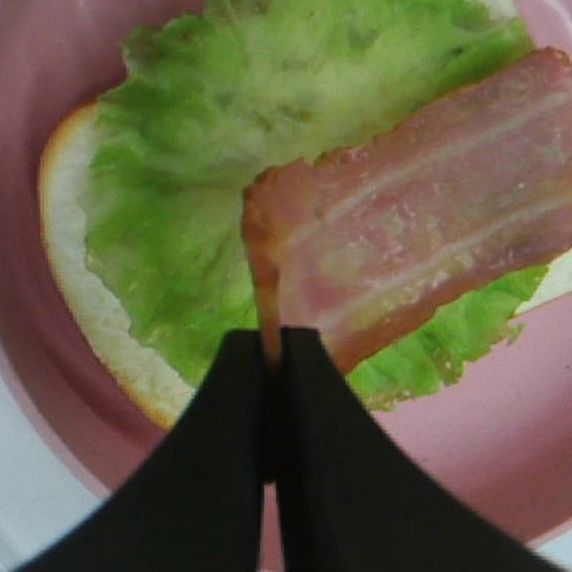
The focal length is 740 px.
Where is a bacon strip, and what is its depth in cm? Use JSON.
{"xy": [481, 189], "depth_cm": 15.6}
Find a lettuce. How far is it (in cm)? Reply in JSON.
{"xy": [317, 44], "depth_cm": 17.2}
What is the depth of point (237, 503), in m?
0.07
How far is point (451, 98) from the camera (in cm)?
15.9
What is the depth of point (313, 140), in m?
0.18
